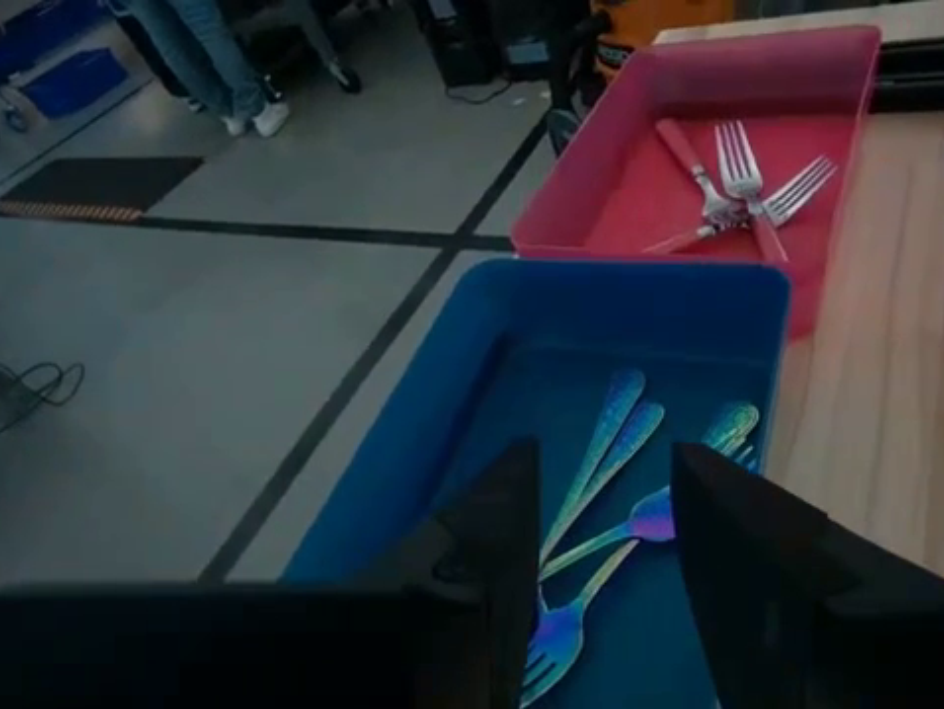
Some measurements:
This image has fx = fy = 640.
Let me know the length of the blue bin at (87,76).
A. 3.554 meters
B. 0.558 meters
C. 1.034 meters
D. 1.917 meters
B.

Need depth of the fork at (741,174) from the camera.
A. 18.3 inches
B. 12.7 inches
A.

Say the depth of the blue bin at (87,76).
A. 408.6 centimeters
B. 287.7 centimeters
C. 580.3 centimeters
A.

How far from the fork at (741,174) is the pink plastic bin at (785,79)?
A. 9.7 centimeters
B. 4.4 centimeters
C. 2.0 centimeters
A.

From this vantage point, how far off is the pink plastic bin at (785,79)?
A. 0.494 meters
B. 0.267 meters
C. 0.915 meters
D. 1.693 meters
A.

